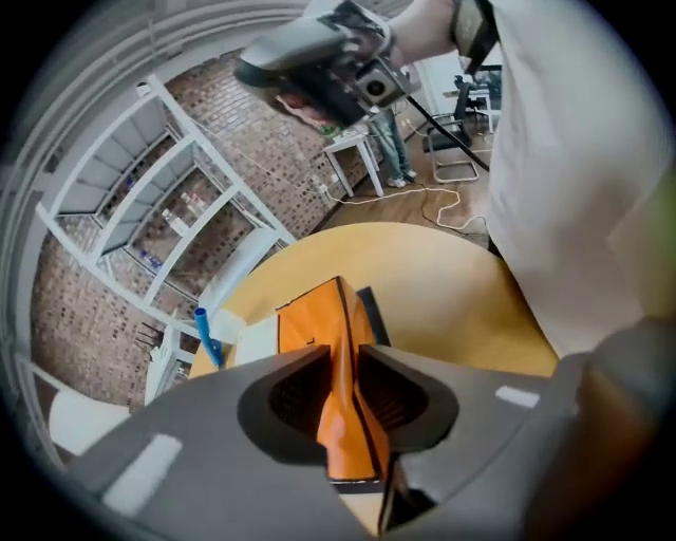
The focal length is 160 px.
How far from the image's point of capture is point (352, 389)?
0.315ft

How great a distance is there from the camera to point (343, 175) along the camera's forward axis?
6.759 feet

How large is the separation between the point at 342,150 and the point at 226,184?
1.625 metres

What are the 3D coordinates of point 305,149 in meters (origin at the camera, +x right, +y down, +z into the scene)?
(-0.414, -1.456, 1.631)

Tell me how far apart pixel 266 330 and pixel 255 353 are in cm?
4.8

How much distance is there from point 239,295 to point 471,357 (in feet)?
2.131

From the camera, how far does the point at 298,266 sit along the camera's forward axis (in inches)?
17.35

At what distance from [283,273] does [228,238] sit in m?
1.320

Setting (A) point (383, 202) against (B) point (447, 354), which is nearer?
(B) point (447, 354)

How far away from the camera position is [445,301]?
21.2 centimetres

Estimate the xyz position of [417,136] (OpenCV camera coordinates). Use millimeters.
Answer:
(1773, -3054, 2799)

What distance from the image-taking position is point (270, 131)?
1.290 meters

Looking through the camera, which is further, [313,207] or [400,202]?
[313,207]

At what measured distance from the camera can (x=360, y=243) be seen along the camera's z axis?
0.377 m

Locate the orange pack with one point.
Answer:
(317, 327)

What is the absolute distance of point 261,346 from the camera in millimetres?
234

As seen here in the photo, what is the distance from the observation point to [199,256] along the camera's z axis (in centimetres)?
119.8

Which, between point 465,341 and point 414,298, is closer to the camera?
point 465,341
